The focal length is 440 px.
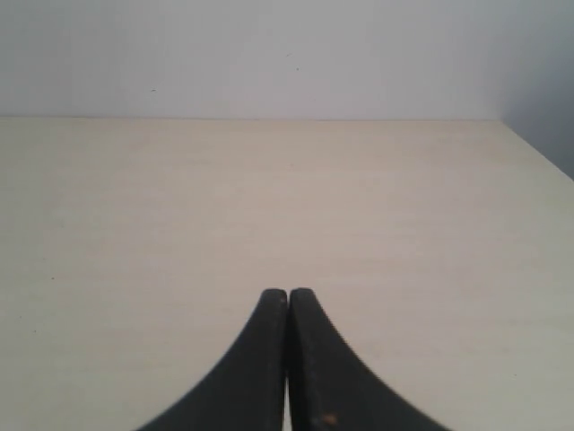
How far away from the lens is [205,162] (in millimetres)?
545

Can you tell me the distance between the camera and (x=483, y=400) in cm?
29.3

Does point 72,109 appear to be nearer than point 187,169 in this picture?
No

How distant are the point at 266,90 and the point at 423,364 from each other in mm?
439

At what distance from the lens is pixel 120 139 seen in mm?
588

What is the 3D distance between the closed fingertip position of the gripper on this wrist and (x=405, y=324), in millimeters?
250

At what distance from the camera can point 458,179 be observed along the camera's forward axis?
53.1 cm

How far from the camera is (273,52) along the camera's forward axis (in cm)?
60.5

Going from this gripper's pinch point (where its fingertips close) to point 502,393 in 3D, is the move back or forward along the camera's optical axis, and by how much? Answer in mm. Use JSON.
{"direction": "forward", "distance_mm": 178}

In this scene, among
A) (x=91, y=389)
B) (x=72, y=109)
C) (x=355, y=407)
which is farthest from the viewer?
(x=72, y=109)

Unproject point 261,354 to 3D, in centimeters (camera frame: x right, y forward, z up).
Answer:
(-0.5, 8.4, -2.9)

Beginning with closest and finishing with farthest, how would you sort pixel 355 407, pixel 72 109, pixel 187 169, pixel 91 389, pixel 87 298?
pixel 355 407, pixel 91 389, pixel 87 298, pixel 187 169, pixel 72 109

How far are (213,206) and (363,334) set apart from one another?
212mm

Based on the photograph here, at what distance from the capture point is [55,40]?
58.0 centimetres

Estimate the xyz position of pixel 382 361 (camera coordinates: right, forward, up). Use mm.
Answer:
(69, 316, -115)

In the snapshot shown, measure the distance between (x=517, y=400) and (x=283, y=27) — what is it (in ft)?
1.60

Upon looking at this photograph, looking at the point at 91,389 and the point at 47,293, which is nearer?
the point at 91,389

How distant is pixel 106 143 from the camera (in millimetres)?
577

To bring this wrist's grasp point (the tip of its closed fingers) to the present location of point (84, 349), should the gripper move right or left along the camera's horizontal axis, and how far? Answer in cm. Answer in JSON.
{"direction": "left", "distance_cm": 14.4}

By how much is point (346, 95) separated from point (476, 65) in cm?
18.6

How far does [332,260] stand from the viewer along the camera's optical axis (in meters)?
0.40

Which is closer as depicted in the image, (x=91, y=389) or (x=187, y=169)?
(x=91, y=389)

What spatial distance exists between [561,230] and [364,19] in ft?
1.14

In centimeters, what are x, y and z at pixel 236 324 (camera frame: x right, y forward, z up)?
(-3.8, 34.0, -9.6)

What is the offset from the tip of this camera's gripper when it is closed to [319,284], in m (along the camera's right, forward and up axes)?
(0.027, 0.257, -0.039)

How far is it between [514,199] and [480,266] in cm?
13.7

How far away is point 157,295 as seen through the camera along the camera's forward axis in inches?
14.23
